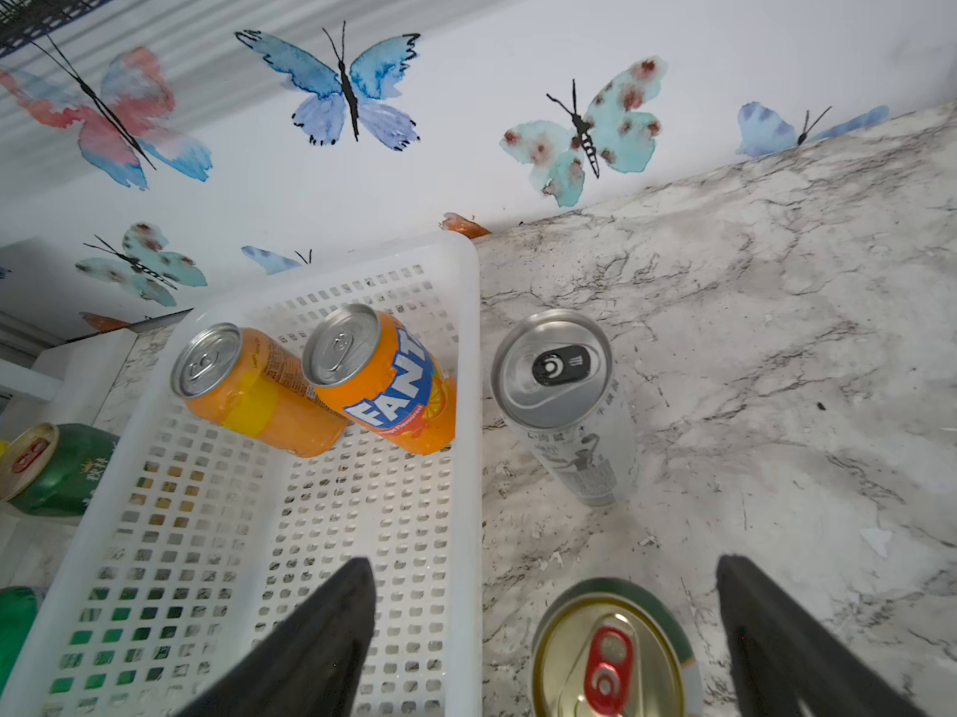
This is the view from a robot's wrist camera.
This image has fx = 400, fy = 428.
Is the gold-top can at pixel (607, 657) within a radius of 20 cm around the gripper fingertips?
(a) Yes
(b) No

(a)

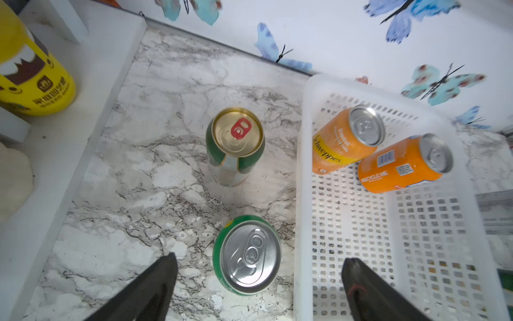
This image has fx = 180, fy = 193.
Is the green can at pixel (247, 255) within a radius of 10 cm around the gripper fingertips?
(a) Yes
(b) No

(a)

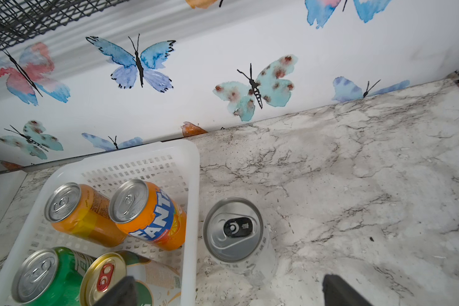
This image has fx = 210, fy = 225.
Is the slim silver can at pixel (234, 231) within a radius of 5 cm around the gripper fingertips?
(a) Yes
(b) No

(b)

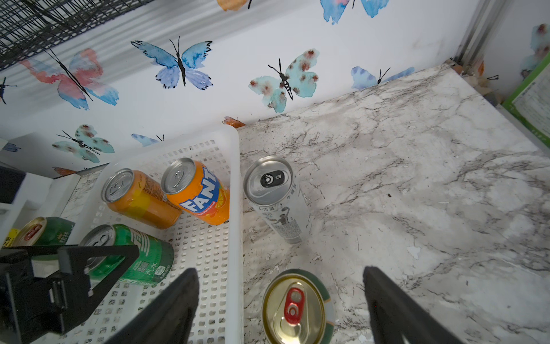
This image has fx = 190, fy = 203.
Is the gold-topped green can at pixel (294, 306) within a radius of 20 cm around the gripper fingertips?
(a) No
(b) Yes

(b)

